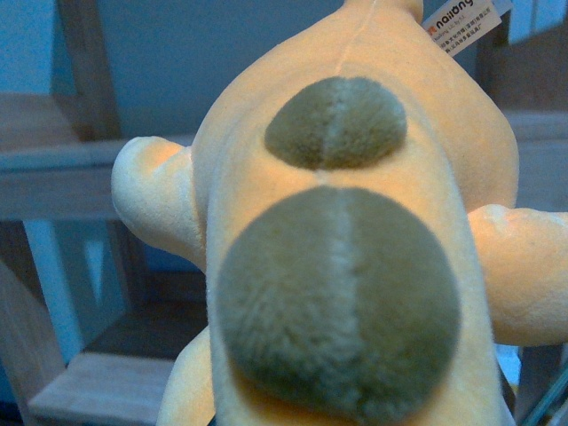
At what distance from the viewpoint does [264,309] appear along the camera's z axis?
2.19 inches

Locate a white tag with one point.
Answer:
[461,19]

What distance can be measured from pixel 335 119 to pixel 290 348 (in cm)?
3.8

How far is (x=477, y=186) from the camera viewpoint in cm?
10.6

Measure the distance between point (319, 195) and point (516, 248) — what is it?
0.066m

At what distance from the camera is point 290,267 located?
0.057m

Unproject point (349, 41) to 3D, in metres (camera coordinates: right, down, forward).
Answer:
(0.020, -0.055, 0.111)

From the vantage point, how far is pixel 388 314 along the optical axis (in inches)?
2.16

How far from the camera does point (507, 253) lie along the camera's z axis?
94mm

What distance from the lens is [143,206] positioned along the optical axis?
12.2 cm

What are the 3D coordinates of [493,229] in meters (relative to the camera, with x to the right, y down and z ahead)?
(0.059, 0.003, 0.098)

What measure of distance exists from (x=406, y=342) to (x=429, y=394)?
0.033ft

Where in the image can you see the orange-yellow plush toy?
(355,177)

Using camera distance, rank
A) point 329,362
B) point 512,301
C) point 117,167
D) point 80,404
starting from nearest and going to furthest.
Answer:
1. point 329,362
2. point 512,301
3. point 117,167
4. point 80,404

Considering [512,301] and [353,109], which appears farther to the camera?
[512,301]

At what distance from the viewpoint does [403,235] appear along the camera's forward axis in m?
0.060

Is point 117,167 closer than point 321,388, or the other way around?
point 321,388

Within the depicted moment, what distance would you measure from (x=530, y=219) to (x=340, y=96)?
2.89 inches

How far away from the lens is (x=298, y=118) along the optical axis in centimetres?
6.4
